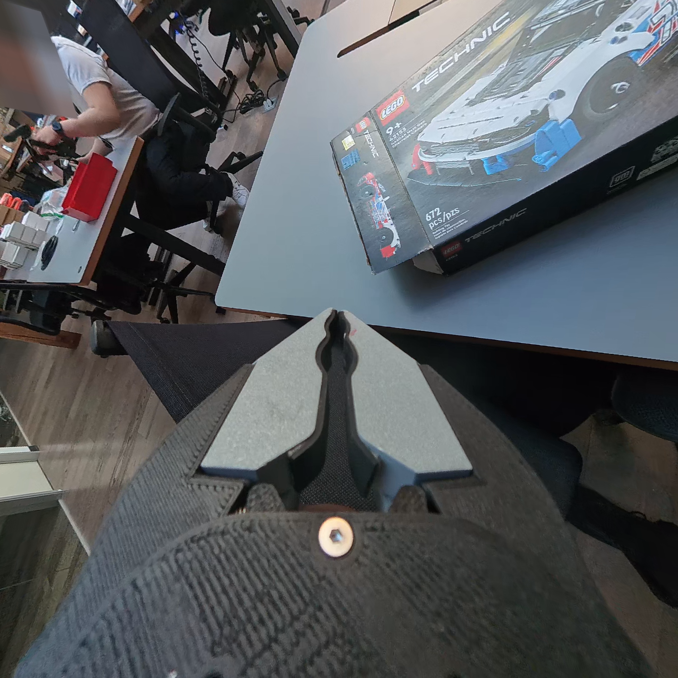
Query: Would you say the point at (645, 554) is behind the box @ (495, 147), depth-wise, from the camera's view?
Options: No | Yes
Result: Yes
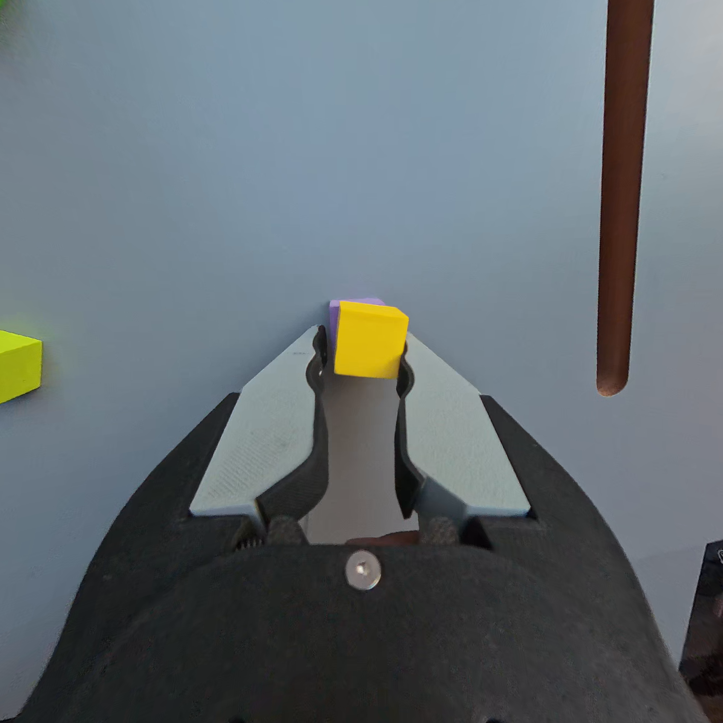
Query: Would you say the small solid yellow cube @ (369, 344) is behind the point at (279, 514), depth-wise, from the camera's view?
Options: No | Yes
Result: Yes
